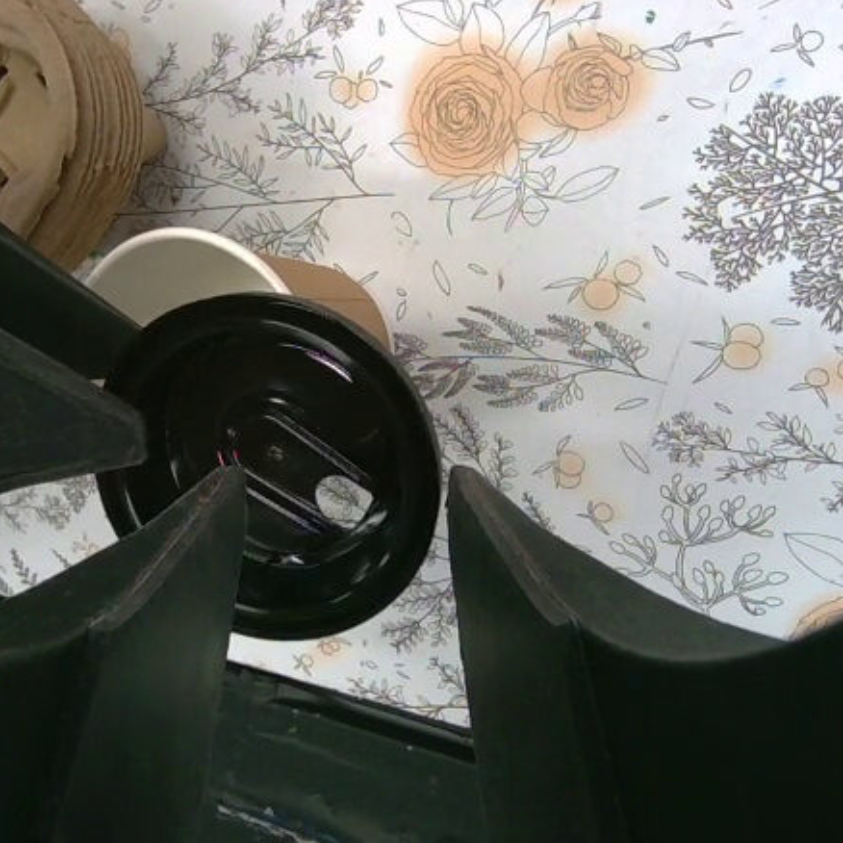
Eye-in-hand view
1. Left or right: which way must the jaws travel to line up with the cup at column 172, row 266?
left
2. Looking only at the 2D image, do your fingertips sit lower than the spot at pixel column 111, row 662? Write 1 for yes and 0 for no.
0
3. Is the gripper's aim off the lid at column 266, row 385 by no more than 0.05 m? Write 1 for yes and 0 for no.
1
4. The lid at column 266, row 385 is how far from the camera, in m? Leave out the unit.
0.189
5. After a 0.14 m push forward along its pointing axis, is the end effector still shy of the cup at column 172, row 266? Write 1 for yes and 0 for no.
0
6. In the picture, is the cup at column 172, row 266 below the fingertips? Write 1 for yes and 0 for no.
0
